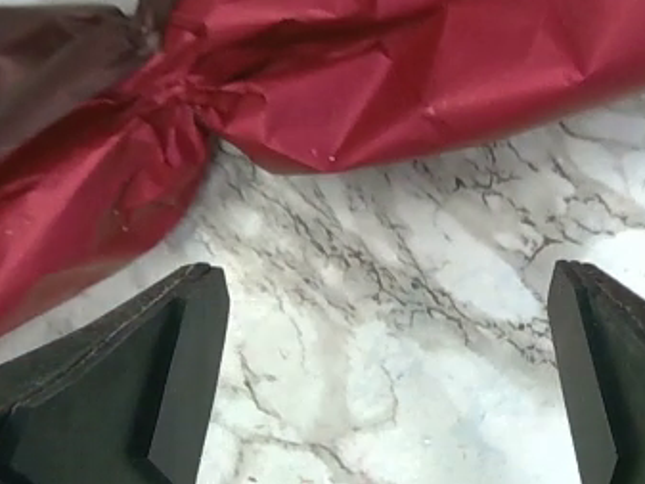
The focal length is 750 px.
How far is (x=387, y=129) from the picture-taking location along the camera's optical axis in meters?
0.25

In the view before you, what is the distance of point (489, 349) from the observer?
295 millimetres

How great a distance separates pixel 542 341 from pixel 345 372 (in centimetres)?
8.0

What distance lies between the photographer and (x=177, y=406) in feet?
0.43

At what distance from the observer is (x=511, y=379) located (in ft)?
0.96

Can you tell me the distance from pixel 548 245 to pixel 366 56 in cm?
10.3

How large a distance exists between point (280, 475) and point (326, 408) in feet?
0.11

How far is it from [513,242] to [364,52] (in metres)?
0.10

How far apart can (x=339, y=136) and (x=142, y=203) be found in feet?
0.27

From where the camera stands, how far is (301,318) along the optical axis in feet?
1.03

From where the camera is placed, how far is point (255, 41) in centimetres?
26.5

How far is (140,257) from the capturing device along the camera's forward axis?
1.097 feet

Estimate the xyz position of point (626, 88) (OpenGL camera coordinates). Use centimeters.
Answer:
(9.7, 4.8, -22.6)

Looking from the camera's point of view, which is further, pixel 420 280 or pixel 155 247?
pixel 155 247

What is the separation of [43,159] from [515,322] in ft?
0.61

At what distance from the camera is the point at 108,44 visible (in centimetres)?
28.0

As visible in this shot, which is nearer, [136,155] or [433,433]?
[136,155]

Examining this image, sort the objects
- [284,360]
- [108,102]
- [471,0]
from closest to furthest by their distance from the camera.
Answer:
[471,0] → [108,102] → [284,360]

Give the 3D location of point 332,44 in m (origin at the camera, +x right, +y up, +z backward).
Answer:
(0.004, 0.071, -0.269)

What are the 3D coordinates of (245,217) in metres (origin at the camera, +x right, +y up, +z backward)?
(-0.031, 0.011, -0.321)

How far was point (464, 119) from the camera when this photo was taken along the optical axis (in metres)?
0.24

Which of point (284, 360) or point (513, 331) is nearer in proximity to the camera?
point (513, 331)

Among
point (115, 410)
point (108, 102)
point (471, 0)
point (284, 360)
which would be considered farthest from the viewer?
point (284, 360)
